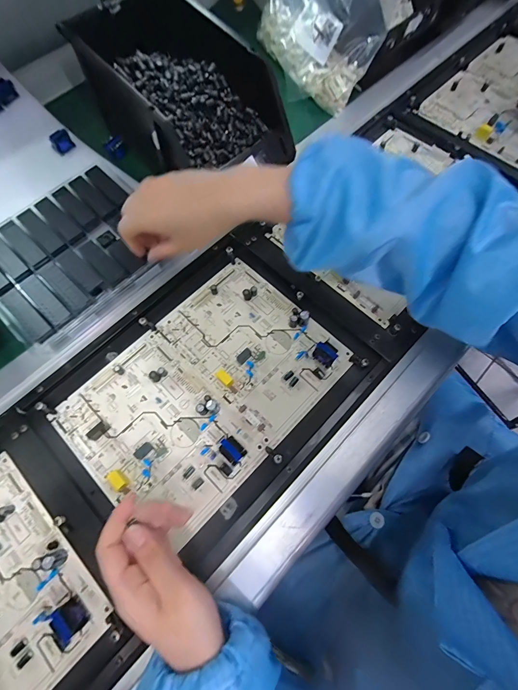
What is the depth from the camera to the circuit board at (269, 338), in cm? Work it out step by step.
Opposite edges: (196, 291), (315, 404)
Real span across the line of sight ≈ 18.9 cm
Apparent span = √((315 − 196)² + (404 − 291)²) = 164 px
Focal length ≈ 330 px
Depth = focal length × real span / apparent span = 330 × 18.9 / 164 = 38.0 cm
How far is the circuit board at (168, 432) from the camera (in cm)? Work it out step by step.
Opposite edges: (271, 336), (108, 498)
Real span across the line of sight ≈ 24.1 cm
Apparent span = √((271 − 108)² + (498 − 336)²) = 230 px
Depth = focal length × real span / apparent span = 330 × 24.1 / 230 = 34.6 cm
